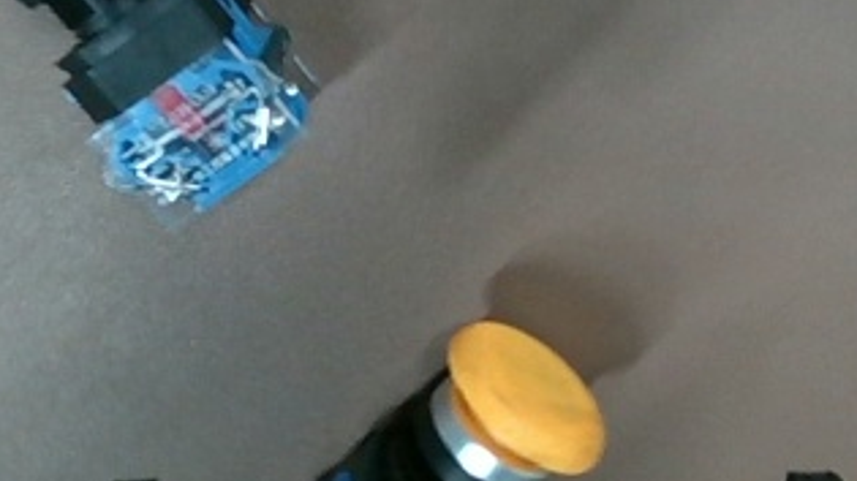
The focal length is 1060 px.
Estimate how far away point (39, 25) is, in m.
0.210
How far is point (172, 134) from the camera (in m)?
0.187
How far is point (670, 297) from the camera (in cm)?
23.3
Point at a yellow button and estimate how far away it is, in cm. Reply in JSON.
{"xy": [523, 395], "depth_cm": 20.8}
